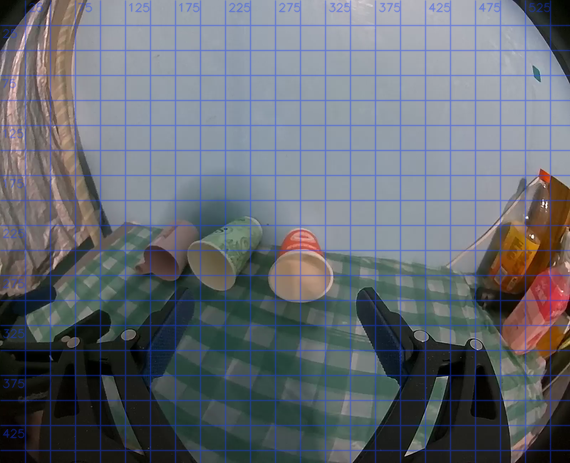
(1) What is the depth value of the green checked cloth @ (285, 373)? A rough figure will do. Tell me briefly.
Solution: Looks like 22 cm.
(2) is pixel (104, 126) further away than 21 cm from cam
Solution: Yes
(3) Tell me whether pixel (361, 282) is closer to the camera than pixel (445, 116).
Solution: No
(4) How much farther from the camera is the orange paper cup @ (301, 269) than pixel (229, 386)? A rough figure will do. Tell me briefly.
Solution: My estimate is 15 cm.
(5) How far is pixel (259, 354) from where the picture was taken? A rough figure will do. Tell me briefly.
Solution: Roughly 24 cm from the viewpoint.
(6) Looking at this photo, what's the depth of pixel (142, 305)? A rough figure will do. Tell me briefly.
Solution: Approximately 29 cm.
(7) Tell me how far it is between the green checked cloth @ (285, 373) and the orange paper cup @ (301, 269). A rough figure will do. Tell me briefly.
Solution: Approximately 17 cm.
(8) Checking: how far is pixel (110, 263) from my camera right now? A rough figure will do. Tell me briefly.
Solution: Roughly 36 cm from the viewpoint.
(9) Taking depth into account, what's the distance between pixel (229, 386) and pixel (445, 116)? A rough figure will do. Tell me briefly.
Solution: My estimate is 47 cm.
